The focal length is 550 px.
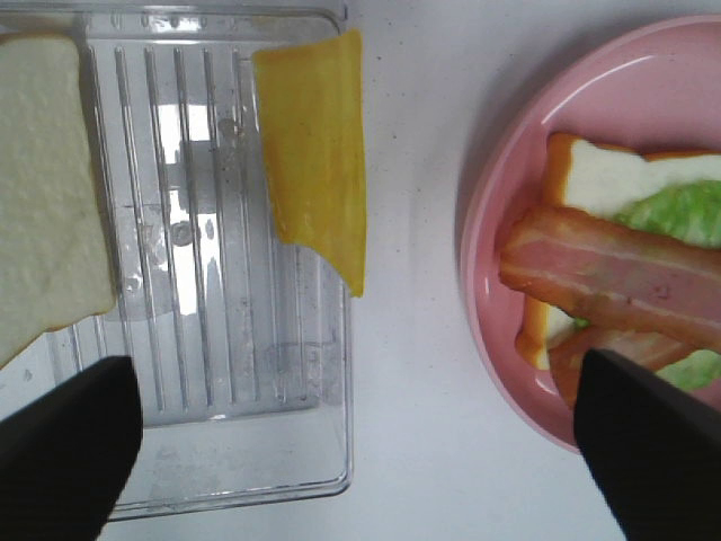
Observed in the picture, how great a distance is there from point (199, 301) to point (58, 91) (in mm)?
101

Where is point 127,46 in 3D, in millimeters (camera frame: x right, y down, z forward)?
(-91, -78, 221)

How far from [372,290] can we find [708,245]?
6.01 inches

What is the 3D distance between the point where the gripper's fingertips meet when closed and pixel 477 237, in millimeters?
134

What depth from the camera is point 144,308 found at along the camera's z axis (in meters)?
0.25

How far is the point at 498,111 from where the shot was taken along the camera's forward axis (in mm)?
253

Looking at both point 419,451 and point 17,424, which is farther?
point 419,451

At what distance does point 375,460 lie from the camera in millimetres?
288

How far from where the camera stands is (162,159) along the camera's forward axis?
0.23 metres

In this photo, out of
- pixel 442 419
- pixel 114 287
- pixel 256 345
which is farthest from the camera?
pixel 442 419

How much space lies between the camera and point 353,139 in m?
0.17

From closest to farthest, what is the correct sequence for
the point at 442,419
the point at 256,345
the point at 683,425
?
the point at 683,425, the point at 256,345, the point at 442,419

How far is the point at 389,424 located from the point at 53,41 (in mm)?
221

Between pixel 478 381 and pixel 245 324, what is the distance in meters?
0.12

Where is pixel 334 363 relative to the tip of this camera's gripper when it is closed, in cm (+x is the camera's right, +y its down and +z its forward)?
(-1.2, 2.5, 14.9)

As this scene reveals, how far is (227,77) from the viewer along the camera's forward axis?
9.04 inches

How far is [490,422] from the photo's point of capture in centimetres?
29.4

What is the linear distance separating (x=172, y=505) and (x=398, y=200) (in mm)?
157

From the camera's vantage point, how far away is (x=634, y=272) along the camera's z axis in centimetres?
24.7

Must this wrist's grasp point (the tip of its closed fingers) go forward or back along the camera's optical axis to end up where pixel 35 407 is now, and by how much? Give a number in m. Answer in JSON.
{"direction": "back", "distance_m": 0.027}

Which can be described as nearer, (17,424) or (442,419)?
(17,424)

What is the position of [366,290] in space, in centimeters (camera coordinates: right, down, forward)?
(0.4, 2.1, 26.4)

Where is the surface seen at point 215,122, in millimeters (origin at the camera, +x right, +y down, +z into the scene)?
(-60, -51, 233)

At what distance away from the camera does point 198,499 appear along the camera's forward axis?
0.734 ft

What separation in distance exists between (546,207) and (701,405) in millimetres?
162

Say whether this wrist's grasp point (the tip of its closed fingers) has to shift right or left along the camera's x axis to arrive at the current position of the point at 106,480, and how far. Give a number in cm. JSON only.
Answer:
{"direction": "left", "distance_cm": 4.7}

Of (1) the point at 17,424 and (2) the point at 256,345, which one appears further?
(2) the point at 256,345
